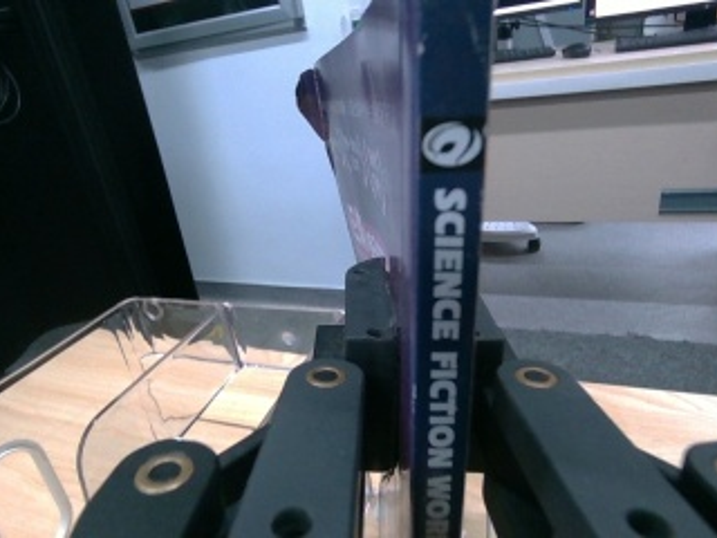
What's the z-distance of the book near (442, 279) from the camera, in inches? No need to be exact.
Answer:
2 in
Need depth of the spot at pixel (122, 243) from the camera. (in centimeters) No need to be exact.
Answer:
150 cm
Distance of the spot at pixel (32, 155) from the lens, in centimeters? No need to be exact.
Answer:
137 cm
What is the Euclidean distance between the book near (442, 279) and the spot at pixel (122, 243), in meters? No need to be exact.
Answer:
1.63 m
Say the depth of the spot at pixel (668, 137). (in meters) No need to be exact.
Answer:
1.20 m
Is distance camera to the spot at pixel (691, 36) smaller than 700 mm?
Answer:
no
